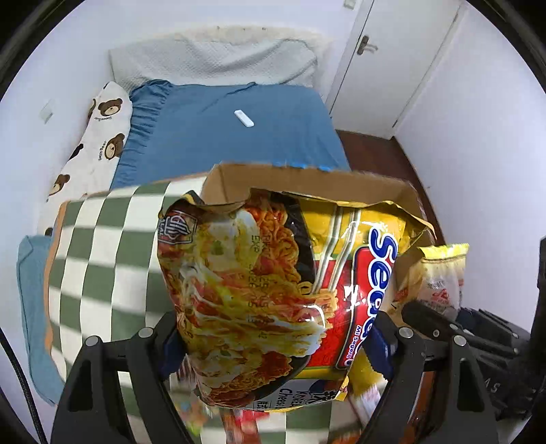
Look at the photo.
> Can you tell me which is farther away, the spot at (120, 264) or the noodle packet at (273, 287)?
the spot at (120, 264)
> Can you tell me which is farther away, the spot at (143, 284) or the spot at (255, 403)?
the spot at (143, 284)
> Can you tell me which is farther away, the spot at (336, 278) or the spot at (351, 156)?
the spot at (351, 156)
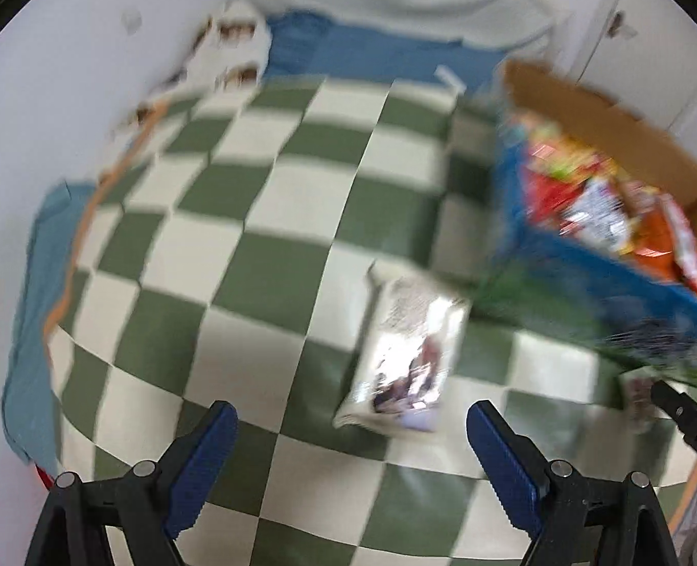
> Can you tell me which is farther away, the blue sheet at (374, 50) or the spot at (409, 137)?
the blue sheet at (374, 50)
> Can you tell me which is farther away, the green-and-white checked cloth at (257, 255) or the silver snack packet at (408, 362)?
the green-and-white checked cloth
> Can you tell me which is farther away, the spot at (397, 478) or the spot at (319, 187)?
the spot at (319, 187)
